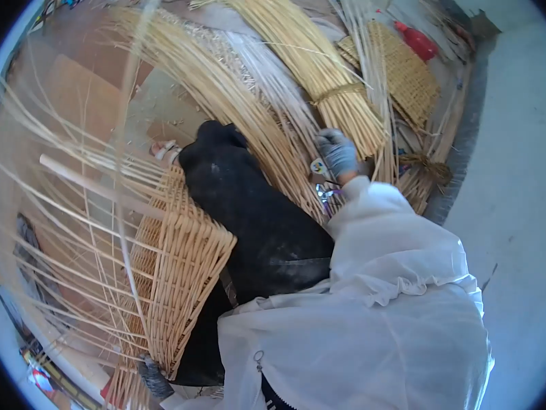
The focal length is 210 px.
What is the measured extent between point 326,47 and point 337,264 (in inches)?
28.51

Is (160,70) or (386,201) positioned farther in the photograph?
(160,70)

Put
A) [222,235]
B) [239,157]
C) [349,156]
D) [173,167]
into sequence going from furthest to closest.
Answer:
[173,167] > [349,156] > [239,157] > [222,235]

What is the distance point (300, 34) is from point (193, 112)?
1.644ft

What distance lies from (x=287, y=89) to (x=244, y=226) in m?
0.61

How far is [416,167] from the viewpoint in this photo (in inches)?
29.67

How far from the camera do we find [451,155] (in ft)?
2.39

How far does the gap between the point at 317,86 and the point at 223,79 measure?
1.178 feet

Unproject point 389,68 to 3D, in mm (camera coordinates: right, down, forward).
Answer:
(507, -606, 670)

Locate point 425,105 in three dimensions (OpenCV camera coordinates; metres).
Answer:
(0.693, -0.458, 0.688)

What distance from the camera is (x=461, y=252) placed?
230mm

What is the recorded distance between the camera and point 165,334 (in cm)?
32.6

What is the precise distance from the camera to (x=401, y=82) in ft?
2.19

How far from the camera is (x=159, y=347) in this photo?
330 millimetres

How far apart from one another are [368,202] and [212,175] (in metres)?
0.27

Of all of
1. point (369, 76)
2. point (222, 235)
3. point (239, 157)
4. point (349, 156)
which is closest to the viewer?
point (222, 235)

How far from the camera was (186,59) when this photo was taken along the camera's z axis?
2.195ft

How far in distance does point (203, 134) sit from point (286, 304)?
14.05 inches

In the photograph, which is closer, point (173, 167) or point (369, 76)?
point (173, 167)

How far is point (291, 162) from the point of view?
28.03 inches

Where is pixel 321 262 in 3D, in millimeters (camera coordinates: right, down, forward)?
(88, 107, 371)

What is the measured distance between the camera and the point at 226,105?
2.253ft
